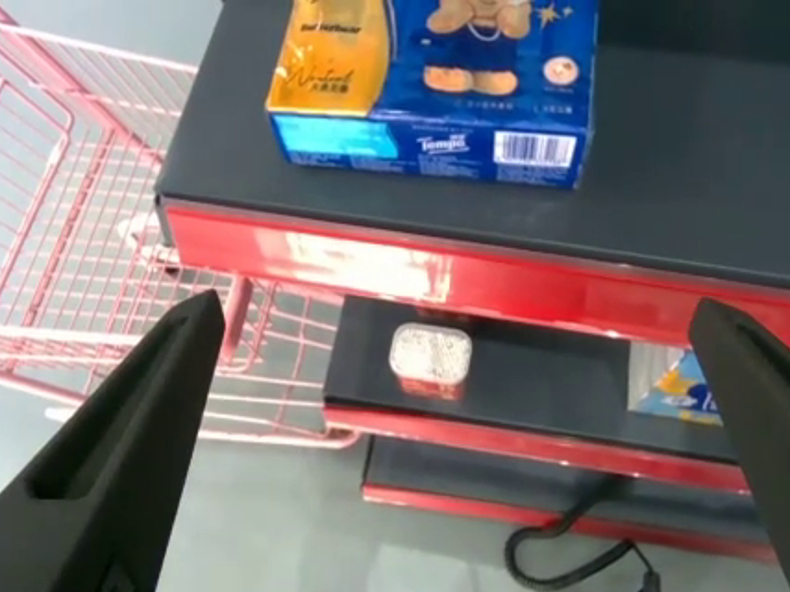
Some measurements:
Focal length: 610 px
The distance between the lens and the blue printed pack is 0.605 meters.
To fit around the small silver packet, the fingers should spread 0.086 meters.
